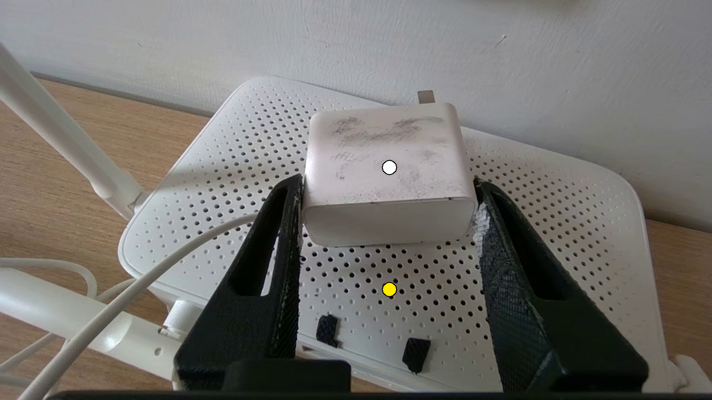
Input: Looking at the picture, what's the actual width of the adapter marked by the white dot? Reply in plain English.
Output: 0.057 m wide.
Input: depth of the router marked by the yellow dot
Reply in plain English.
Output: Maybe 0.135 m.
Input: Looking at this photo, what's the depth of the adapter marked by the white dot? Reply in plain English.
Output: Roughly 0.130 m.
